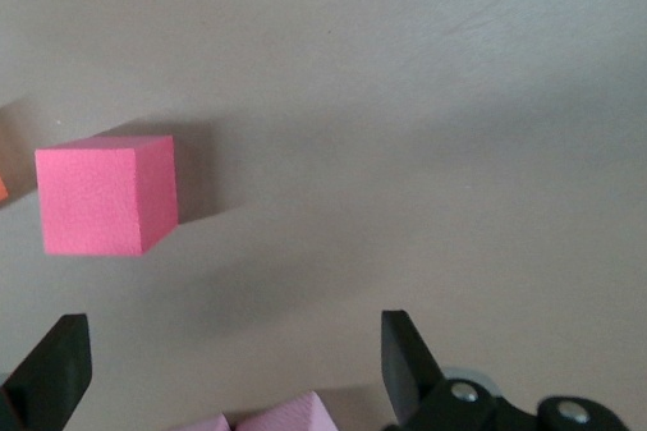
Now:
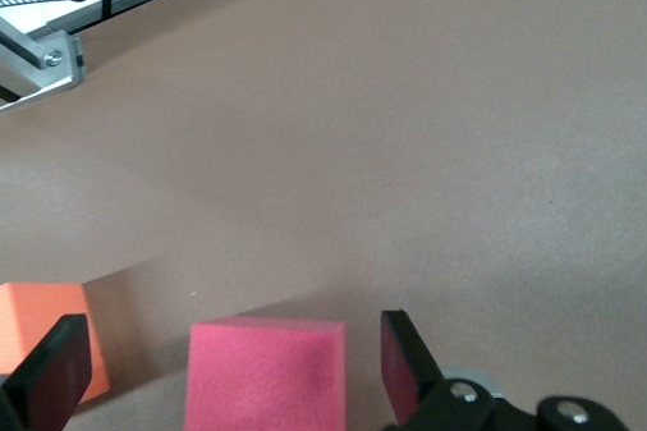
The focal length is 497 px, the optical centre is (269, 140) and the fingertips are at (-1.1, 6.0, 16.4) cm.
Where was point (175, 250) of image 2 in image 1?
[41, 88]
